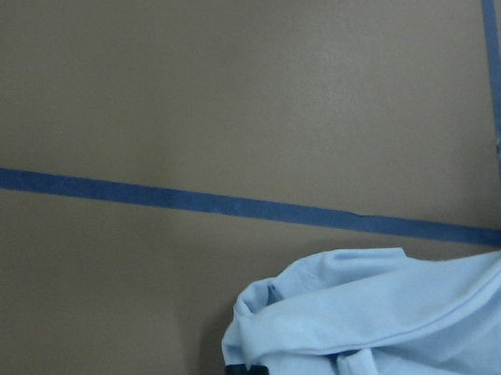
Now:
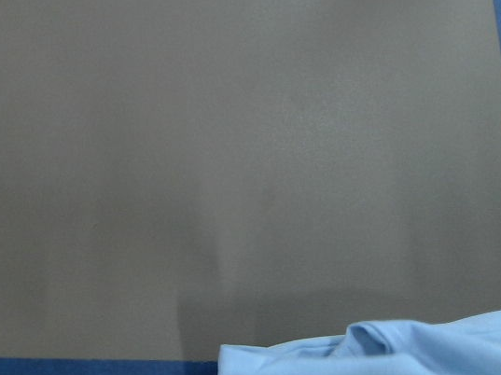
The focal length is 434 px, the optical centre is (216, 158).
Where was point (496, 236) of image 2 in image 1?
[459, 109]
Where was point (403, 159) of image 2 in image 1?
[368, 32]
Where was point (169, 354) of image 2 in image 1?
[128, 178]
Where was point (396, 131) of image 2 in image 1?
[364, 7]
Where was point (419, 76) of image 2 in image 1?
out of view
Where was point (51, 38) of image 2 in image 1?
out of view
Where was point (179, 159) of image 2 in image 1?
[149, 15]
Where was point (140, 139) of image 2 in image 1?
out of view
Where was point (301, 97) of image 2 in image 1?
out of view
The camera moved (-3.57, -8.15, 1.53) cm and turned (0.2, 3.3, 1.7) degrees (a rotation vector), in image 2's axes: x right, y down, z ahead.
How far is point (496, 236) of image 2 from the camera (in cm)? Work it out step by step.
Same point in image 1: (459, 109)
Lens distortion: small
Corrected for the turn = (459, 109) rotated by (-0.2, -3.3, -1.7) degrees = (426, 105)
Parallax in y = 105 − 236 = -131 px
Pixels from centre = 105 − 158 = -53 px
Depth = (focal length × move down − pixels from centre × move ahead) ÷ parallax = (434 × (-8.15) − (-53) × 1.53) ÷ (-131) = (-3537.1 − (-81.09)) ÷ (-131) = -3456.01 ÷ (-131) = 26.4 cm
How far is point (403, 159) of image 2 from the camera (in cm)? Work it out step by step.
Same point in image 1: (368, 32)
Lens distortion: small
Corrected for the turn = (368, 32) rotated by (-0.2, -3.3, -1.7) degrees = (337, 32)
Parallax in y = 32 − 159 = -127 px
Pixels from centre = 32 − 158 = -126 px
Depth = (focal length × move down − pixels from centre × move ahead) ÷ parallax = (434 × (-8.15) − (-126) × 1.53) ÷ (-127) = (-3537.1 − (-192.78)) ÷ (-127) = -3344.32 ÷ (-127) = 26.3 cm
